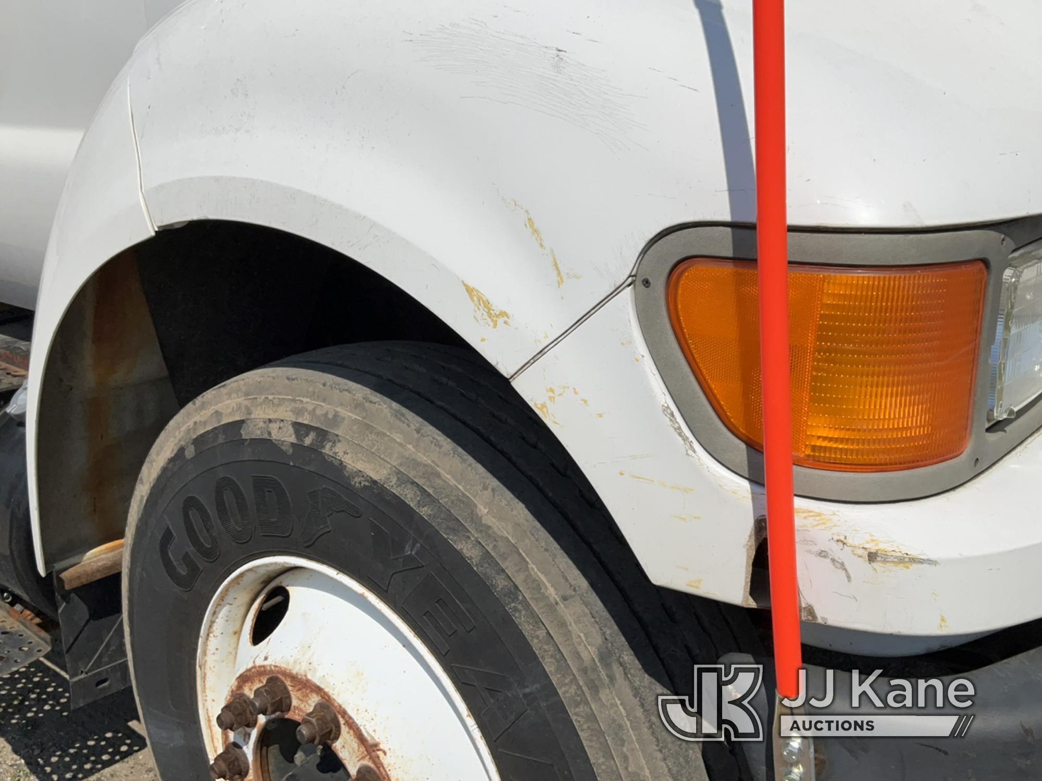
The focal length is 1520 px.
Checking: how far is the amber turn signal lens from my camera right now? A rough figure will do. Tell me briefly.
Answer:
Looking through the camera, the amber turn signal lens is about 1194mm away.
